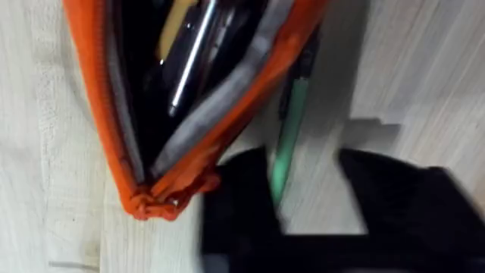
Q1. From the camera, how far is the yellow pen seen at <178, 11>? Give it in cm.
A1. Estimated at 13 centimetres.

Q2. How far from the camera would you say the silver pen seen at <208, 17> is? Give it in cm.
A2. About 13 centimetres.

